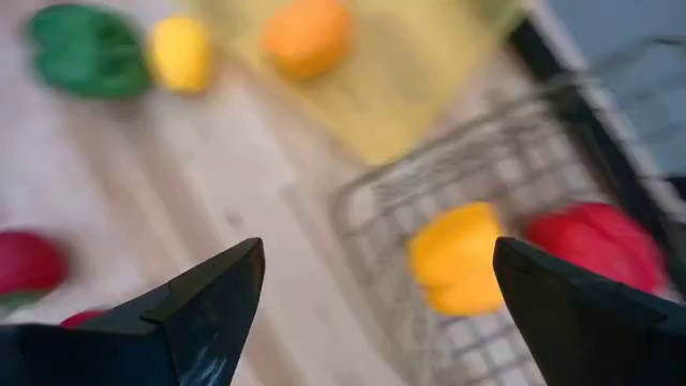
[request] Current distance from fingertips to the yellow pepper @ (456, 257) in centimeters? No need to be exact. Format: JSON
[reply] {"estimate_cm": 16}
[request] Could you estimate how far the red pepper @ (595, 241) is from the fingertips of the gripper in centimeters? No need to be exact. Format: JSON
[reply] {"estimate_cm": 20}
